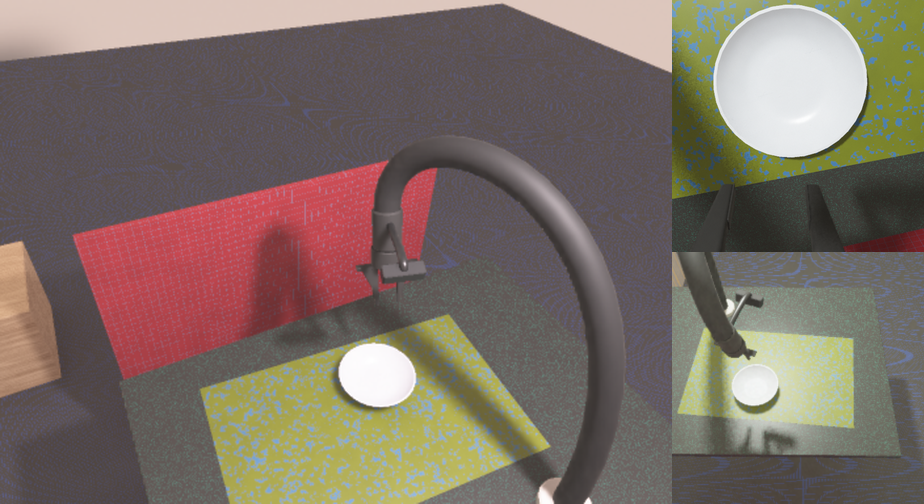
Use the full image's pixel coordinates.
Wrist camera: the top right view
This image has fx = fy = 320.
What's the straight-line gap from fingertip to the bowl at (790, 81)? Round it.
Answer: 22 centimetres
